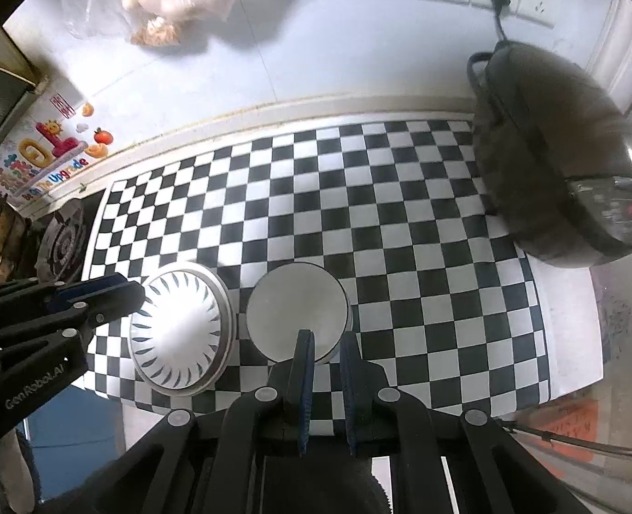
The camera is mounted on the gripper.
Compare the depth of the point at (539, 375) and the point at (139, 203); which is closer to the camera? Format: JSON
Answer: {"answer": "point at (539, 375)"}
When you look at this photo, can you tell me which of the two, the point at (240, 290) or the point at (327, 428), is positioned farther away from the camera that took it? Format: JSON
Answer: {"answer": "point at (240, 290)"}
Depth reading at the point at (393, 248)? Use m. Format: JSON
Answer: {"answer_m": 0.413}
How far is the point at (442, 386) located from the point at (327, 428)? Use m. Format: JSON
Answer: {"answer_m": 0.169}
What's the spatial distance between the point at (139, 203) and the point at (494, 415)? Use m. Format: JSON
Answer: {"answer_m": 0.790}
From this vantage point, how far off is the point at (494, 415)? Use m. Format: JSON
Answer: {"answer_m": 0.297}
Depth to the point at (442, 386), please. Use m. Format: JSON
Answer: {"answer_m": 0.330}
Estimate the real-world distance between the point at (393, 248) and the point at (240, 290). Use m. Format: JSON
Answer: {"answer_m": 0.244}
